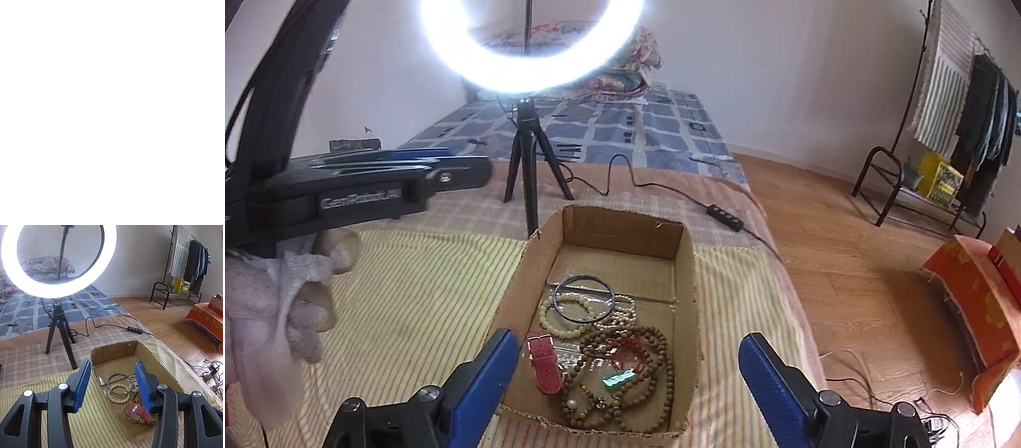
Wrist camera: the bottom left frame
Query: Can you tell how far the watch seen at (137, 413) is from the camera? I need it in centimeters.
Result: around 20.1 cm
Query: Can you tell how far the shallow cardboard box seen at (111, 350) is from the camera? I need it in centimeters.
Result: around 36.7 cm
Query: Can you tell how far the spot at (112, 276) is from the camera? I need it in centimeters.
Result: around 162.4 cm
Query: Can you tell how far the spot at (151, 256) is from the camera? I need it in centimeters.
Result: around 162.1 cm
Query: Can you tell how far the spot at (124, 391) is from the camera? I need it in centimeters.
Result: around 30.2 cm
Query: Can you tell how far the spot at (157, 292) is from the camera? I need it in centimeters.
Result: around 209.0 cm
